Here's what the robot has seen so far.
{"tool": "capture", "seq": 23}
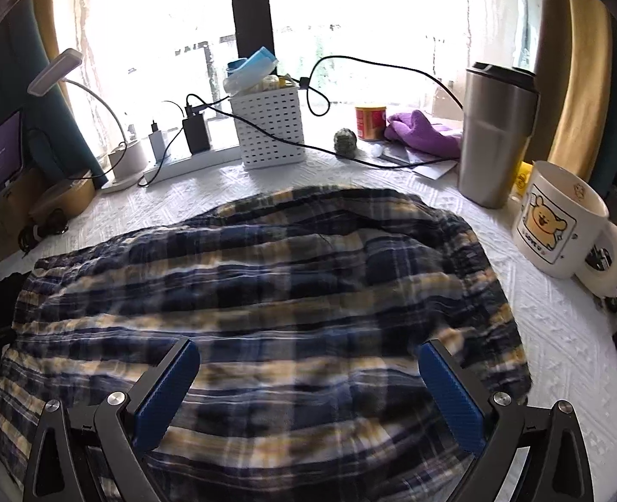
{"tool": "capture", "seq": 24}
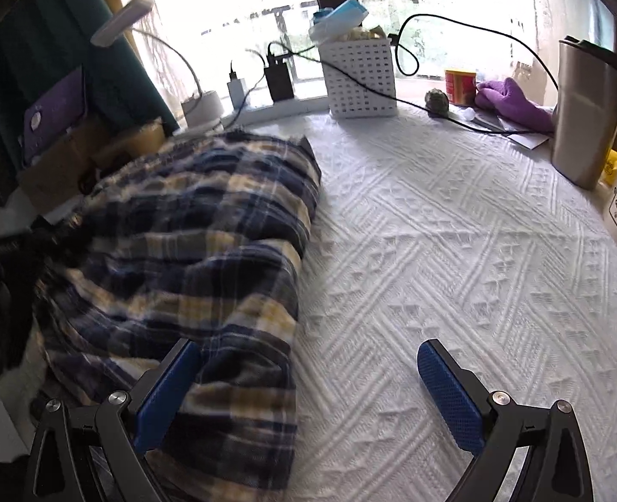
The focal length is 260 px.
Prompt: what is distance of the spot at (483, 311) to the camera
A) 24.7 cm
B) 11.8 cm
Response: B

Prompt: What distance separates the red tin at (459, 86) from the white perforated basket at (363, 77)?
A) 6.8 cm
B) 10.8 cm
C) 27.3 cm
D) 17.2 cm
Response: D

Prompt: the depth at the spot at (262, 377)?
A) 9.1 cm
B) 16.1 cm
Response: A

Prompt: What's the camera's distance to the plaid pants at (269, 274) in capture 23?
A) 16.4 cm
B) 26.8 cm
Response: A

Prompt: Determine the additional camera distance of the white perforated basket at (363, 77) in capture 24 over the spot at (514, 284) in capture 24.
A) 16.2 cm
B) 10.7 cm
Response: A

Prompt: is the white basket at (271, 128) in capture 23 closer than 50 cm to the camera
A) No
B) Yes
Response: B

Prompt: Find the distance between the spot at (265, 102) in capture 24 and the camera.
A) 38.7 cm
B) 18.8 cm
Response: A

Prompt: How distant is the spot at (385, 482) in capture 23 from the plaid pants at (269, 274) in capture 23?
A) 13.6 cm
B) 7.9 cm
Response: A

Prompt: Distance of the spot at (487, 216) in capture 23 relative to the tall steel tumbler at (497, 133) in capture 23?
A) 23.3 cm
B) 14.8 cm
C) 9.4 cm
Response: C

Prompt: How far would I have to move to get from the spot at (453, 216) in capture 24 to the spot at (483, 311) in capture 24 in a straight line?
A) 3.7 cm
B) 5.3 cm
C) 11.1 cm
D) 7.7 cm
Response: D

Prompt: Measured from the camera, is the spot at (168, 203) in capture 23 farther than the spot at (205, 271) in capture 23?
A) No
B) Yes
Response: B

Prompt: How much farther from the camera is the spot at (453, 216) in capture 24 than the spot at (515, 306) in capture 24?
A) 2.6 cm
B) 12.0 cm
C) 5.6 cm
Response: C

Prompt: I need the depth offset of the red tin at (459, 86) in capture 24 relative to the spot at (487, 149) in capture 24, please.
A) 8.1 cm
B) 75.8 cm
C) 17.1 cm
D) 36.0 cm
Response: A

